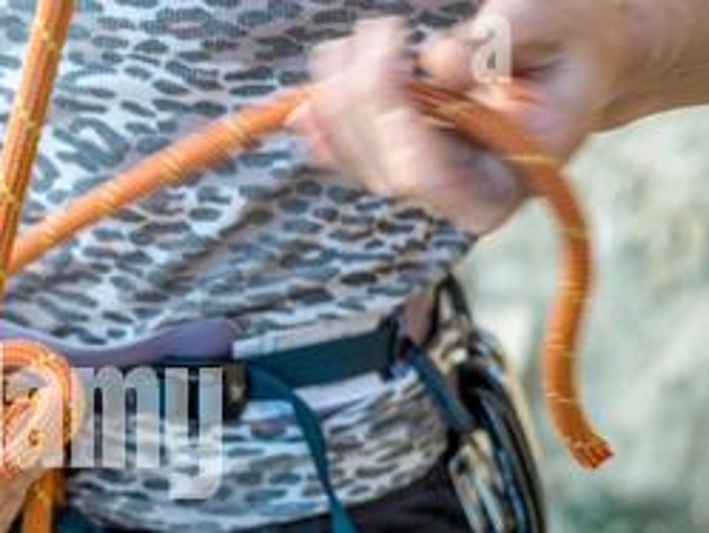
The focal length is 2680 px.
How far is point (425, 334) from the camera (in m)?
1.330
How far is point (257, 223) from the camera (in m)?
1.245
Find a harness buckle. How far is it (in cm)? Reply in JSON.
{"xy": [197, 386], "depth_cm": 127.5}
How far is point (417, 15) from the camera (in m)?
1.193
